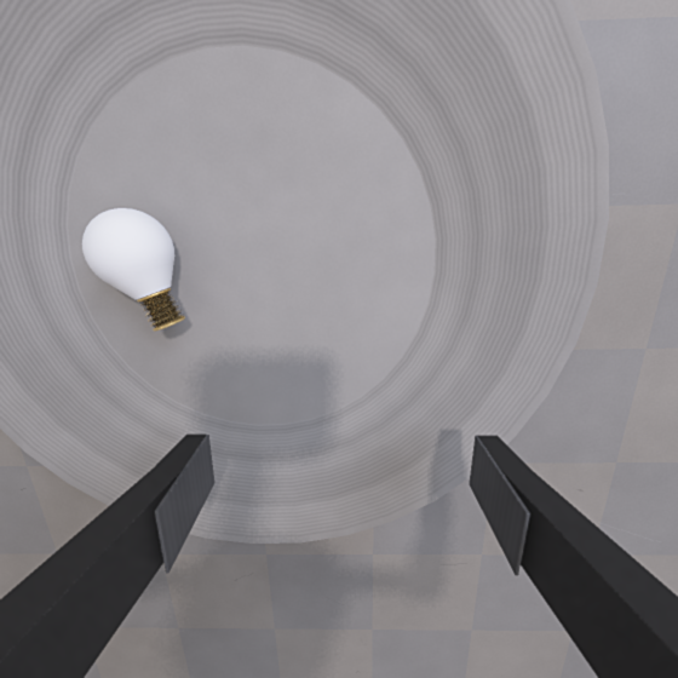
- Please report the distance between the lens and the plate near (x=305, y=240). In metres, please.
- 0.128 metres.
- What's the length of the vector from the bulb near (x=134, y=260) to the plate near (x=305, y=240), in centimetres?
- 5.6 centimetres.
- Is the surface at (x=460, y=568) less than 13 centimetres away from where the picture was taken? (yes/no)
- No.
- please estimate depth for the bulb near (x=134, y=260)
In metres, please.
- 0.108 metres.
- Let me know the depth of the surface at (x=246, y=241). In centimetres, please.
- 12.9 centimetres.
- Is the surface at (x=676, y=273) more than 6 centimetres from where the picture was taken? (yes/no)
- Yes.
